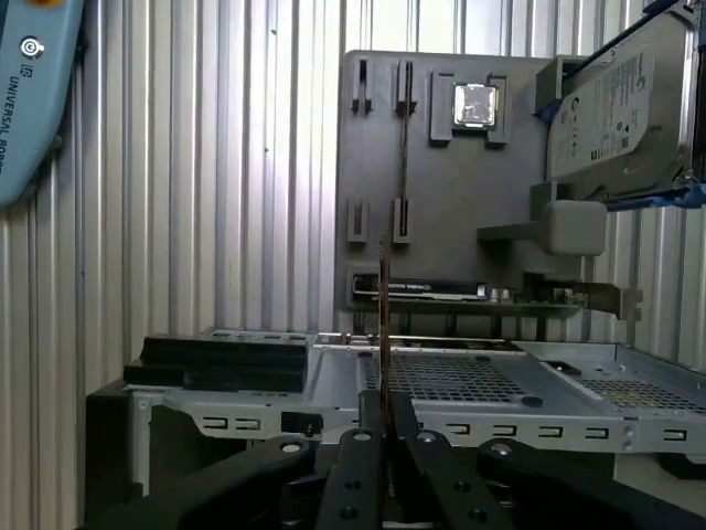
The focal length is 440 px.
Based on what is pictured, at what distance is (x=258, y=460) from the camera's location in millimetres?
99

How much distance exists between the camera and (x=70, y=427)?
0.372 m

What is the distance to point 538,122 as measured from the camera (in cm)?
35.9

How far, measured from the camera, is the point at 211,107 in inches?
14.23

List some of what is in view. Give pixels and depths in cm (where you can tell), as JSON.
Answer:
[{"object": "green expansion card", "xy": [441, 289], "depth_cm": 29.2}, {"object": "ram", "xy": [383, 320]}]

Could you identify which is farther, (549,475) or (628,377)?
(628,377)

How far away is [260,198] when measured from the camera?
365 mm

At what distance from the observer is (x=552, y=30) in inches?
14.32

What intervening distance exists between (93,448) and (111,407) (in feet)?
0.071

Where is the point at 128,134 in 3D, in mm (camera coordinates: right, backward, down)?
(-190, -364, -114)

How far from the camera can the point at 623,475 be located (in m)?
0.221

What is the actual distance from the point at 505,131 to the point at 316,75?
6.40 inches

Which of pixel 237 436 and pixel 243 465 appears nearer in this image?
pixel 243 465

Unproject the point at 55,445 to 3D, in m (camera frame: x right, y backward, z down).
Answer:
(-0.258, -0.372, 0.151)

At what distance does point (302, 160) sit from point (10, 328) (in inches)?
11.32

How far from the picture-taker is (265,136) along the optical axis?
0.363 meters

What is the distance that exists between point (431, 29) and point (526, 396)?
30.0cm

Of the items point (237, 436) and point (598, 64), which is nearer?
point (237, 436)
